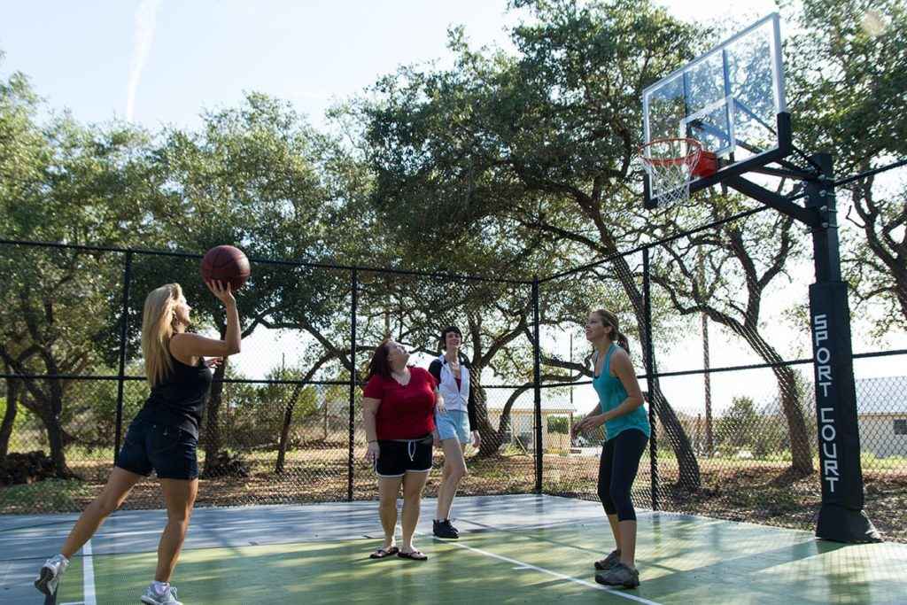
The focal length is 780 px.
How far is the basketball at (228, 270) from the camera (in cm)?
434.8
